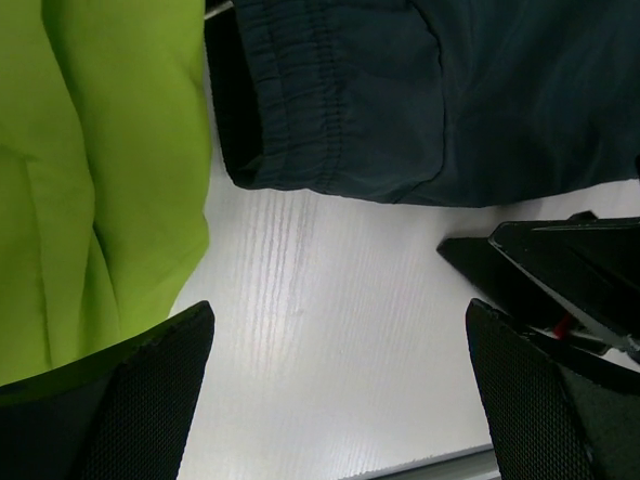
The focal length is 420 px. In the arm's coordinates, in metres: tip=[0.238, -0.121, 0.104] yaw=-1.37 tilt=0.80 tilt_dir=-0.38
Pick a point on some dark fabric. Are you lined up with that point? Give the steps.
Dark fabric: at (423, 99)
Going straight down, the gripper lands at: (251, 247)
Error right in the picture ≈ 0.070 m
Error up in the picture ≈ 0.074 m
Picture right, in the arm's axes = (cos(yaw), sin(yaw)) = (cos(-1.37), sin(-1.37)) = (0.199, -0.980)
Picture up, in the arm's axes = (-sin(yaw), cos(yaw)) = (0.980, 0.199)
Move = error right * picture right + error up * picture up = 0.070 * (0.199, -0.980) + 0.074 * (0.980, 0.199) = (0.086, -0.054) m
Goal = tip + move = (0.238, -0.121) + (0.086, -0.054) = (0.324, -0.175) m
Length of the move = sqrt(0.086^2 + (-0.054)^2) = 0.102 m
Lined up (within 0.02 m)? 0.102 >= 0.02, so no
